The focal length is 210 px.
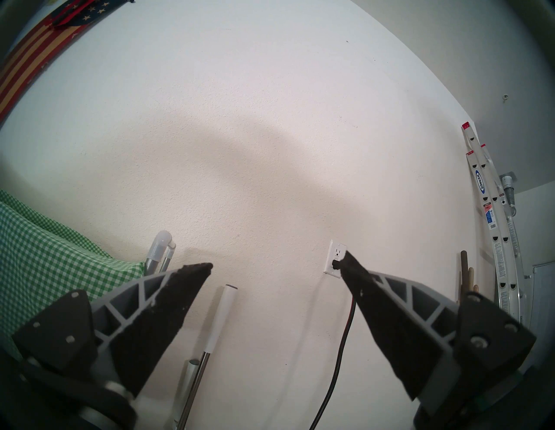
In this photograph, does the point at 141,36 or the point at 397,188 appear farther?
the point at 397,188

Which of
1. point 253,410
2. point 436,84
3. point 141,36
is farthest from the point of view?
point 436,84

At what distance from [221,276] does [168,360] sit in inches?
9.10

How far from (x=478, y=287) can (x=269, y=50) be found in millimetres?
1665

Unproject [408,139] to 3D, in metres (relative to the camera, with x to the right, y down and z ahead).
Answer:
(0.719, -0.382, 1.050)

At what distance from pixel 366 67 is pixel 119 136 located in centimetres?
123.9

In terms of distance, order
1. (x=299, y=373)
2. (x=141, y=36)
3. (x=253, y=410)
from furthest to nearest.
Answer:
(x=141, y=36), (x=299, y=373), (x=253, y=410)

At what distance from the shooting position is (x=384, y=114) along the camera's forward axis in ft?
3.31

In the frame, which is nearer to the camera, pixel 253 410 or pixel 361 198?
pixel 253 410

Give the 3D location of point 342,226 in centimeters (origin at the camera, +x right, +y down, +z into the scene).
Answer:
(23.6, 5.5, 72.3)

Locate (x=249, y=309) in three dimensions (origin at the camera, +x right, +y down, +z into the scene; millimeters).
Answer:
(-66, 258, 537)

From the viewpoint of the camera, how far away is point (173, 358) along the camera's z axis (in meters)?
0.44

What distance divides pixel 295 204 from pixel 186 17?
83.6 cm

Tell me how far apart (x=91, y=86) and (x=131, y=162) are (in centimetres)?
28.6

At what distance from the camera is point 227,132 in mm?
632

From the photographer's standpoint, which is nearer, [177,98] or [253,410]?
[253,410]

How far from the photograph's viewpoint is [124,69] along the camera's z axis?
1.777ft

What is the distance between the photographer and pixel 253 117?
2.245 ft

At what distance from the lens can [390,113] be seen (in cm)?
103.4

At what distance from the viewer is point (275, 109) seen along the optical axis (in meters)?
0.73

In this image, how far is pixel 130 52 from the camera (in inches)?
21.95

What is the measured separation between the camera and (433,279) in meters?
0.88

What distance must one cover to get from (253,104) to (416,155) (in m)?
0.90
